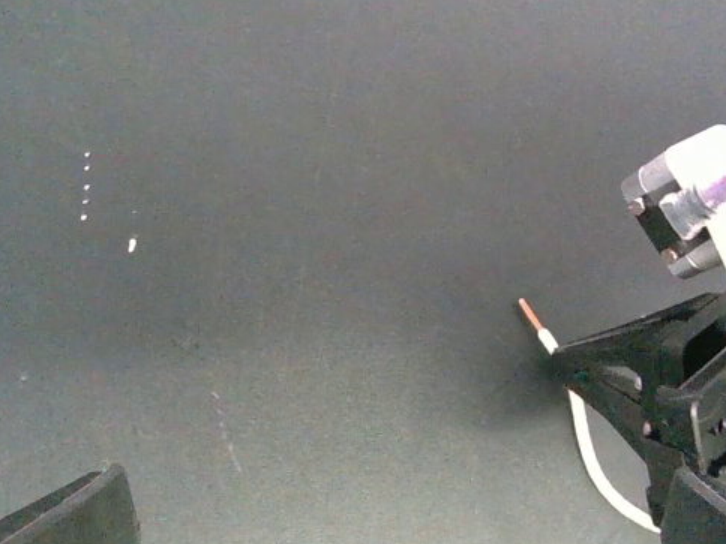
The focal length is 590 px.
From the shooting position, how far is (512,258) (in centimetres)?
29.5

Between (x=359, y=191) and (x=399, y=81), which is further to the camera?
(x=399, y=81)

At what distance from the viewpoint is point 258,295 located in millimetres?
250

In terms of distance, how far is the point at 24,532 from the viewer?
0.231 ft

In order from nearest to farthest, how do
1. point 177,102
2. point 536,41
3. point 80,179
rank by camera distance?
point 80,179 < point 177,102 < point 536,41

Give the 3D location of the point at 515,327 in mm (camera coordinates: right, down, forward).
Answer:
(75, 27, 284)

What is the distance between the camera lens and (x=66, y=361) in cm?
22.0

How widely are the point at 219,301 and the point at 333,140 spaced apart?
9.5 cm

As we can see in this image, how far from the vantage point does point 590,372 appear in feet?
0.861

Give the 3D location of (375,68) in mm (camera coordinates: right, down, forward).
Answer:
(7, -103, 302)

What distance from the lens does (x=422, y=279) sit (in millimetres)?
276

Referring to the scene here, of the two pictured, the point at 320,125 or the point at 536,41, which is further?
the point at 536,41

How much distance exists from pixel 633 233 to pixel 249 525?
9.94 inches

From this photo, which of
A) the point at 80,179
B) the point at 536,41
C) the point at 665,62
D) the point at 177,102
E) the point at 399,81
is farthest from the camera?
the point at 665,62

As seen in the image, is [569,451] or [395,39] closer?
[569,451]

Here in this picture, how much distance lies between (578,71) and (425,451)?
24.2cm

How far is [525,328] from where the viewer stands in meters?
0.286

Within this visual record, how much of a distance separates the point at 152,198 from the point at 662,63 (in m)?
0.325

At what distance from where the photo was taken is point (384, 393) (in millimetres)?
254

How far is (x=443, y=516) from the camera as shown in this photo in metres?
0.246

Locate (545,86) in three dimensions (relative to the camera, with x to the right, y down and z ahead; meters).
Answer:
(0.104, -0.106, 0.337)

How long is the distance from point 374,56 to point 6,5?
160mm

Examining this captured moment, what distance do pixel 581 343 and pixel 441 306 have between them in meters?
0.065
